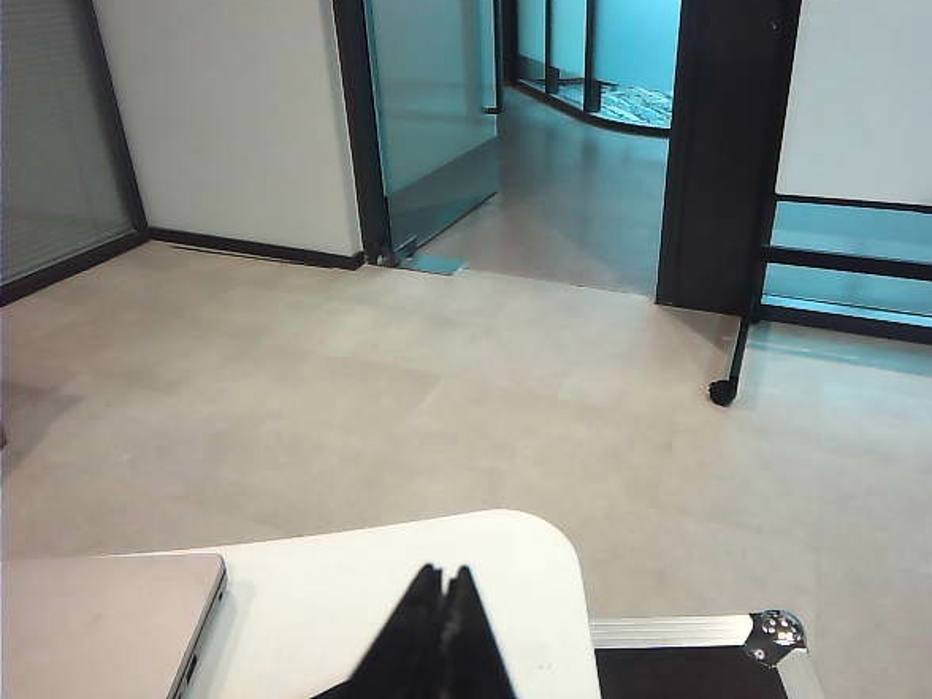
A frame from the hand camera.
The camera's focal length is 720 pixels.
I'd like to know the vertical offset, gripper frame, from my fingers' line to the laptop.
down: 238 mm
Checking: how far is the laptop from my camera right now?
roughly 359 mm
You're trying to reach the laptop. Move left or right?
left
